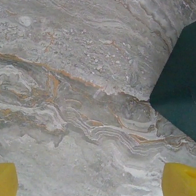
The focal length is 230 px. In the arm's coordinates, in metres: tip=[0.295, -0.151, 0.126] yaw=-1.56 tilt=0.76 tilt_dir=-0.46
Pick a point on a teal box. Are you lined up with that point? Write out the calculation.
Teal box: at (188, 95)
Going straight down, the gripper lands at: (38, 157)
Gap right in the picture ≈ 0.114 m
Gap up in the picture ≈ 0.052 m
Picture right, in the arm's axes = (cos(yaw), sin(yaw)) = (cos(-1.56), sin(-1.56)) = (0.011, -1.000)
Picture up, in the arm's axes = (-sin(yaw), cos(yaw)) = (1.000, 0.011)
Move = gap right × picture right + gap up × picture up = 0.114 × (0.011, -1.000) + 0.052 × (1.000, 0.011) = (0.053, -0.113) m
Goal = tip + move = (0.295, -0.151) + (0.053, -0.113) = (0.348, -0.264) m
Length of the move = √(0.053² + (-0.113)²) = 0.125 m
Lined up (within 0.02 m)? 0.125 ≥ 0.02, so no
